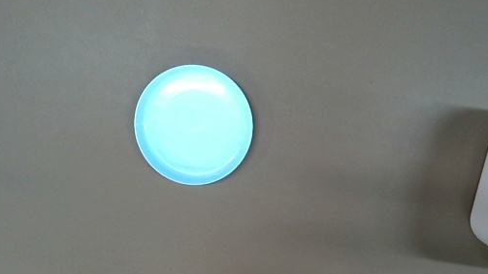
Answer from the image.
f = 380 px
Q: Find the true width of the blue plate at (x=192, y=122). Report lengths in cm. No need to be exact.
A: ~19 cm
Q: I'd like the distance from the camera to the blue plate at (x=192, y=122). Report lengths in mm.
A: ~595 mm
